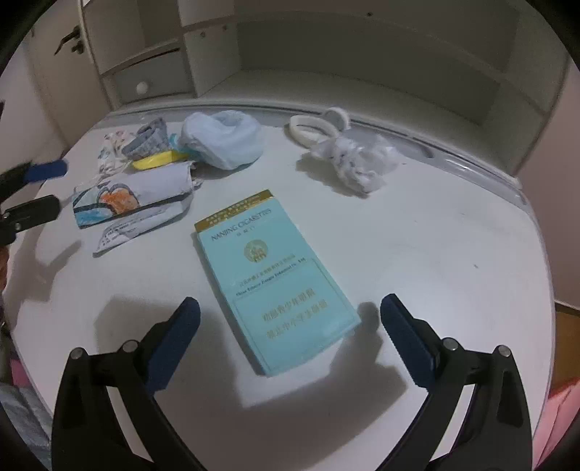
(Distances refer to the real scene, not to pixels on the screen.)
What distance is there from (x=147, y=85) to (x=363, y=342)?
1.464 ft

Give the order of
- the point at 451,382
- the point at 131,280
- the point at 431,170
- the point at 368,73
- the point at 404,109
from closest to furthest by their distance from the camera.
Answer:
the point at 451,382
the point at 131,280
the point at 431,170
the point at 404,109
the point at 368,73

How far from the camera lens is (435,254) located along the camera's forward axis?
12.4cm

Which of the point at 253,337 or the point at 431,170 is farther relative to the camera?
the point at 431,170

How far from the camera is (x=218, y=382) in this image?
9.4 centimetres

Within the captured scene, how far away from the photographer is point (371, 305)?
112 millimetres

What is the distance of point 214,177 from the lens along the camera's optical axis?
0.523ft

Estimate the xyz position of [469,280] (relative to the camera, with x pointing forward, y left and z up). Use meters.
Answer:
(0.114, -0.122, -0.027)

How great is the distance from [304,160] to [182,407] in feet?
0.607

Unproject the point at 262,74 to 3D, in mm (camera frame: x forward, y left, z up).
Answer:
(265, 43, 252)

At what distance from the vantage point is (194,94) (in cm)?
24.1

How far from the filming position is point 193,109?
22.4cm

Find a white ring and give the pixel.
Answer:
(308,132)

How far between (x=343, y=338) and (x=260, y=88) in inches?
11.28

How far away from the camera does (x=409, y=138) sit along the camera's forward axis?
186 mm

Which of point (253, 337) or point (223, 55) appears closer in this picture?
point (253, 337)

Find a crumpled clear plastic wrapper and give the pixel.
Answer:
(353,159)

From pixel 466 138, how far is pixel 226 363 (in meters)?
0.334

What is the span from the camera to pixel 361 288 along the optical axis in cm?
11.6
